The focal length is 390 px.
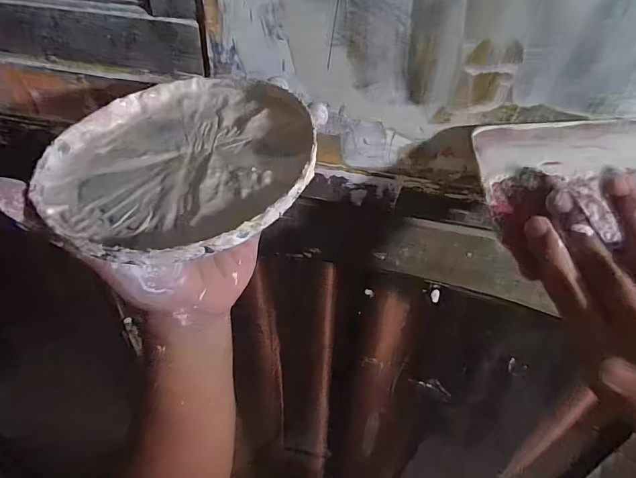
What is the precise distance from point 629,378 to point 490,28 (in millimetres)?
216

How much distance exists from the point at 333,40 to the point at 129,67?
0.181 m

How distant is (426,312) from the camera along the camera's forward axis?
4.582 feet

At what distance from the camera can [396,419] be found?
1419 mm

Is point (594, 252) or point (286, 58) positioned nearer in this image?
point (594, 252)

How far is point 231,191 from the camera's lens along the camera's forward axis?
7.95 inches

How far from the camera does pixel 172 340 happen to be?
26.5 centimetres

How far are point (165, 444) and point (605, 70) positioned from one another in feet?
1.315

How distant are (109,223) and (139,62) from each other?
198 millimetres

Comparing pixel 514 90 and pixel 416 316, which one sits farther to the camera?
pixel 416 316

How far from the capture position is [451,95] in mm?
277

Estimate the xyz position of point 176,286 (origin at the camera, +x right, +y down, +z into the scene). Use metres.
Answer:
(-0.086, 0.029, 0.239)

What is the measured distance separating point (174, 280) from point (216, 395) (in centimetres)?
12.2

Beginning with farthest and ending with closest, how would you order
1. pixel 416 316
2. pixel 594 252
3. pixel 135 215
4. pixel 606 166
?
pixel 416 316, pixel 606 166, pixel 594 252, pixel 135 215

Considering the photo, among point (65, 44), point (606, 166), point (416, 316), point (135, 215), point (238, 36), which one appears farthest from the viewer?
point (416, 316)

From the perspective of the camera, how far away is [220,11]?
0.931ft

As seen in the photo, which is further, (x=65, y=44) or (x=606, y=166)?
(x=65, y=44)

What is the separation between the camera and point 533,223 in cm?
24.5

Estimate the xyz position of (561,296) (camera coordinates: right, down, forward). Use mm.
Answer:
(144, 34, 233)

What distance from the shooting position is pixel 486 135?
272mm

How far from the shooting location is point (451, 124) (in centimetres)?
28.7

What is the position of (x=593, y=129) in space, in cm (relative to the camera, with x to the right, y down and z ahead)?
(18.2, -7.2, 25.9)

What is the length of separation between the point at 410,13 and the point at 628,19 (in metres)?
0.125
